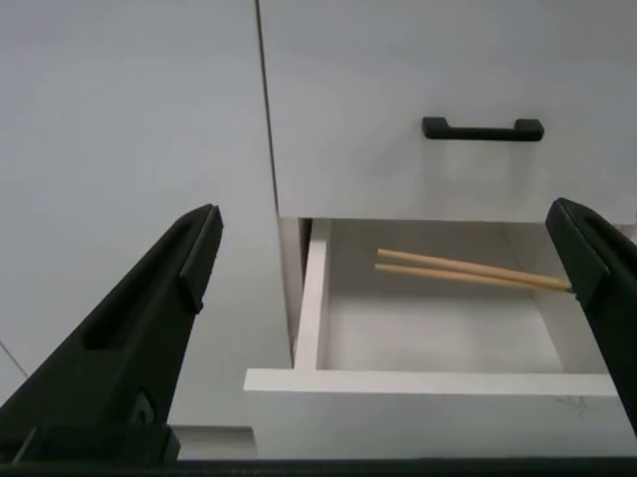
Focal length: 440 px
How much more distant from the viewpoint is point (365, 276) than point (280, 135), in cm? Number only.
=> 21.7
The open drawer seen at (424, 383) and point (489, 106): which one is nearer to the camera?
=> open drawer seen at (424, 383)
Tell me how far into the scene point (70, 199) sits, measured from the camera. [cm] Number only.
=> 44.2
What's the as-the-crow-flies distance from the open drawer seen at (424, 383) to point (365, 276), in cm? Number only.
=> 30.4
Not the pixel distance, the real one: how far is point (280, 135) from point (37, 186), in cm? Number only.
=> 24.0
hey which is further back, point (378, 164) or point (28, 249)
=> point (28, 249)
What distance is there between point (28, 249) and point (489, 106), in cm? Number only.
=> 48.2
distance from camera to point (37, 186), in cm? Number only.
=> 43.5
